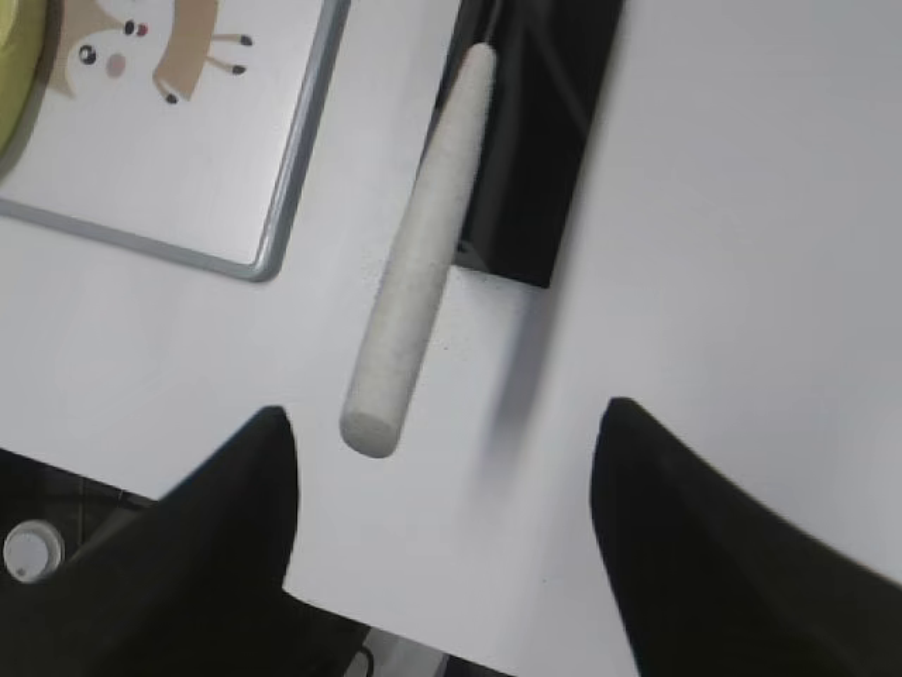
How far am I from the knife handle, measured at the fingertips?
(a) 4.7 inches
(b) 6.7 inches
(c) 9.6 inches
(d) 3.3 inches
d

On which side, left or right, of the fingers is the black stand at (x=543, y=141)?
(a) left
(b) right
b

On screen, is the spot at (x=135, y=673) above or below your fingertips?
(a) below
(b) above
a

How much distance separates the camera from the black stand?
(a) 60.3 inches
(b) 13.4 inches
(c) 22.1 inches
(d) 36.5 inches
b

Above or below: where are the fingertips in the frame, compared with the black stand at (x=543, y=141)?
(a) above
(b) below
b

